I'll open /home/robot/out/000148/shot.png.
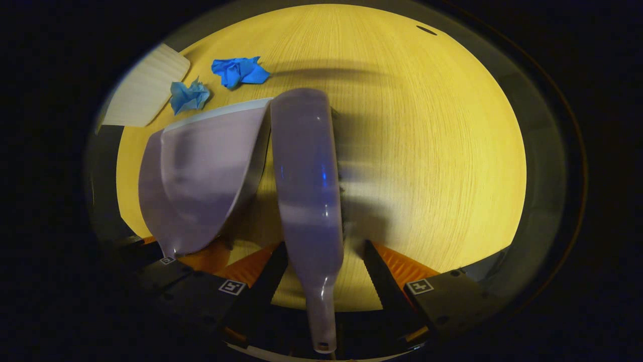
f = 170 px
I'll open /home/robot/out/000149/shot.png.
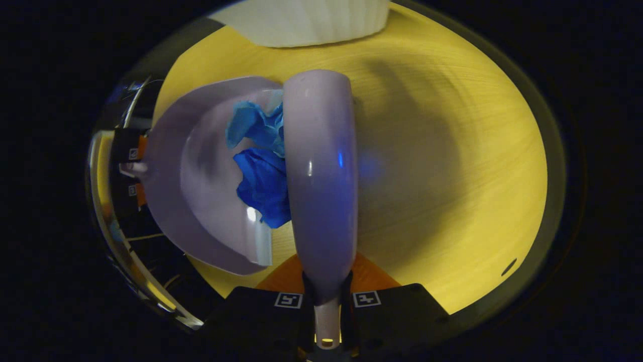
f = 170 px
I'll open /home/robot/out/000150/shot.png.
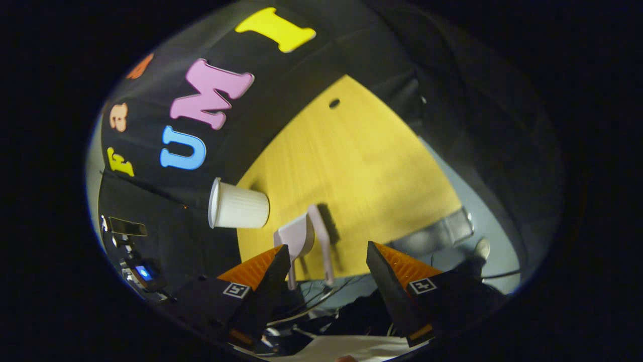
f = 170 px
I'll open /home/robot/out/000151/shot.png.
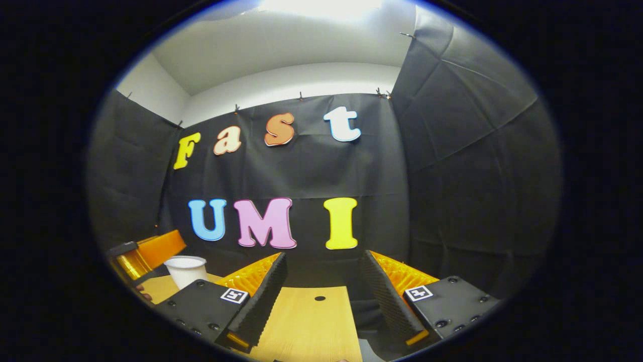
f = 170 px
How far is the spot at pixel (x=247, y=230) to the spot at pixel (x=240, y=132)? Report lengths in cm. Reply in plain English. The 3D distance between the spot at pixel (x=247, y=230) and the spot at pixel (x=240, y=132) comes to 79.9 cm.
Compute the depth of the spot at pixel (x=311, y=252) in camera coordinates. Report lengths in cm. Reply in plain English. The spot at pixel (x=311, y=252) sits 78.7 cm from the camera.
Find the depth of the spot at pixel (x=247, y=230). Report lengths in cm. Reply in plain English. From where the picture was taken, the spot at pixel (x=247, y=230) is about 84.0 cm away.
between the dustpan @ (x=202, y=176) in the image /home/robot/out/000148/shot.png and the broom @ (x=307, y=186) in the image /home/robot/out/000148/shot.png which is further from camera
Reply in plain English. Measured from the camera, the farther of the dustpan @ (x=202, y=176) in the image /home/robot/out/000148/shot.png and the broom @ (x=307, y=186) in the image /home/robot/out/000148/shot.png is the dustpan.
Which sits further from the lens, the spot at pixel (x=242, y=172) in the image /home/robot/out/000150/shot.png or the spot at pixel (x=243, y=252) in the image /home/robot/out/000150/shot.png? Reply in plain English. Of the two, the spot at pixel (x=243, y=252) in the image /home/robot/out/000150/shot.png and the spot at pixel (x=242, y=172) in the image /home/robot/out/000150/shot.png, the farther is the spot at pixel (x=242, y=172) in the image /home/robot/out/000150/shot.png.
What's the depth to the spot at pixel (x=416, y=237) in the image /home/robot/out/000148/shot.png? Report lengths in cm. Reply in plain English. The camera is separated from the spot at pixel (x=416, y=237) in the image /home/robot/out/000148/shot.png by 12.6 cm.
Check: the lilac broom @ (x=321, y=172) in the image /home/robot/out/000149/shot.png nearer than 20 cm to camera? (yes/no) yes
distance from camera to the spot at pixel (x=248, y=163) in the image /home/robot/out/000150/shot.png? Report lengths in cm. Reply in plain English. In camera coordinates, the spot at pixel (x=248, y=163) in the image /home/robot/out/000150/shot.png has a depth of 96.2 cm.
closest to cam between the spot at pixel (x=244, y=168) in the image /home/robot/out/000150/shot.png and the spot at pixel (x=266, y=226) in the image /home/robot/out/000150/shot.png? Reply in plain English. In the depth comparison of the spot at pixel (x=244, y=168) in the image /home/robot/out/000150/shot.png and the spot at pixel (x=266, y=226) in the image /home/robot/out/000150/shot.png, the closer one is the spot at pixel (x=266, y=226) in the image /home/robot/out/000150/shot.png.
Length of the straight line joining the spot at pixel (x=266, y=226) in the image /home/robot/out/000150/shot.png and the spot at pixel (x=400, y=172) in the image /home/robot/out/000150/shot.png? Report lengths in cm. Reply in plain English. The segment joining the spot at pixel (x=266, y=226) in the image /home/robot/out/000150/shot.png and the spot at pixel (x=400, y=172) in the image /home/robot/out/000150/shot.png has a length of 62.4 cm.
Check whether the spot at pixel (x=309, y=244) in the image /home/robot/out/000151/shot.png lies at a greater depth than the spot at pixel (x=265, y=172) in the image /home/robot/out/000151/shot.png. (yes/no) no
